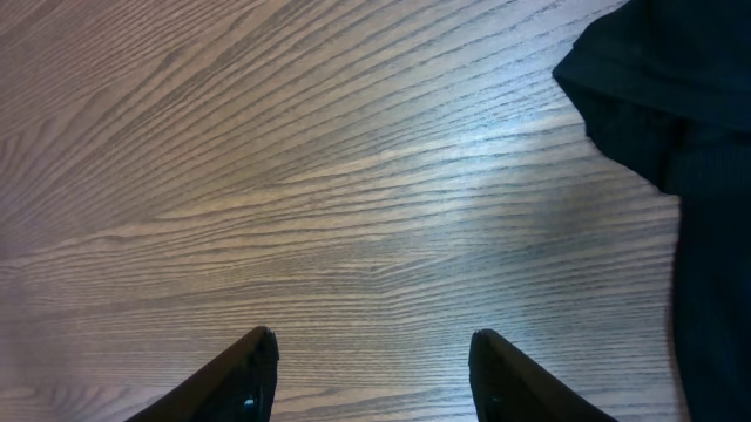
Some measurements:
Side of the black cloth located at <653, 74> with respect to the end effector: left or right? right
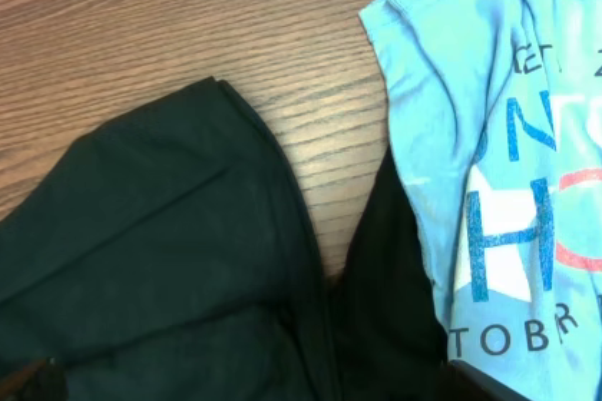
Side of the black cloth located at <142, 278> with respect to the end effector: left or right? left
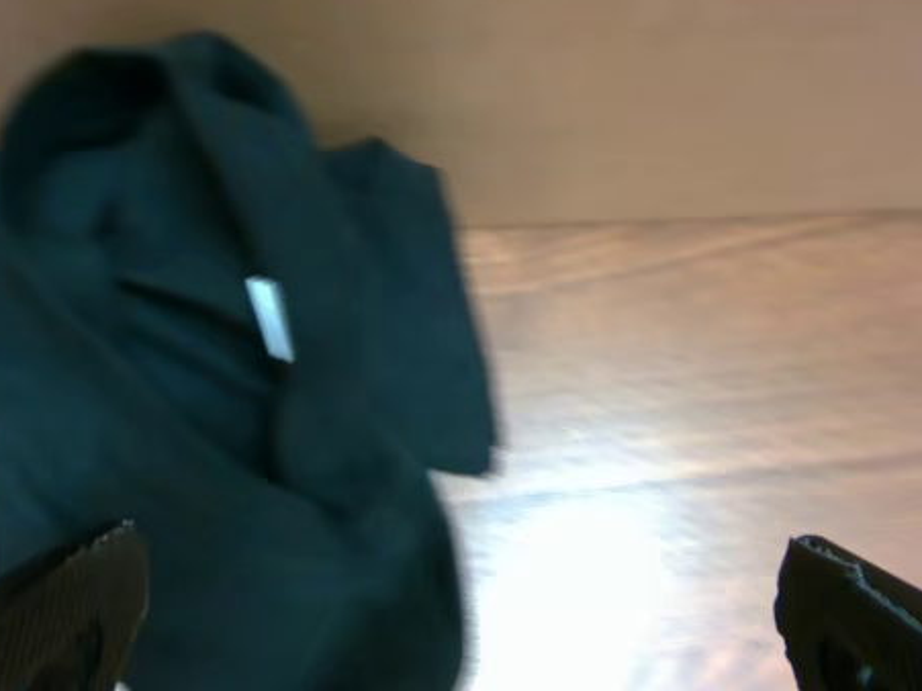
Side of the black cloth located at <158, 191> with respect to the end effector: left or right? left
